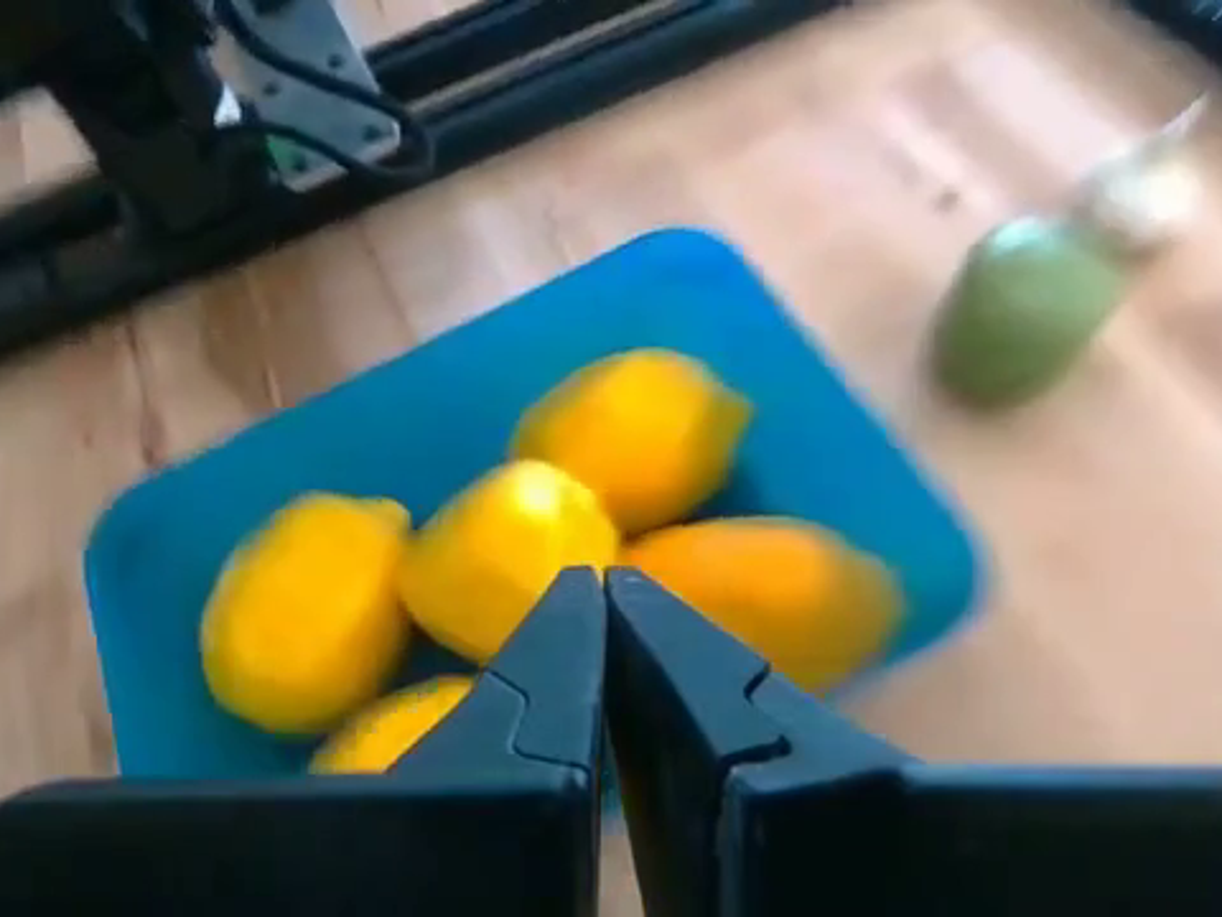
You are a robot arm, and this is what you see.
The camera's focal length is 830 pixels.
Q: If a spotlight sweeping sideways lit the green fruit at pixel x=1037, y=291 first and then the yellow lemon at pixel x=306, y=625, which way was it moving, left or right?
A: Left.
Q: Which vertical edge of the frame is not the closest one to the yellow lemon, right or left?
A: Right.
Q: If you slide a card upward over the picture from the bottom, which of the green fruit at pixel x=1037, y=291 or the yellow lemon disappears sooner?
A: The yellow lemon.
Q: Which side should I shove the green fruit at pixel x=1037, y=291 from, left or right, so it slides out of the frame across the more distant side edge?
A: Right.
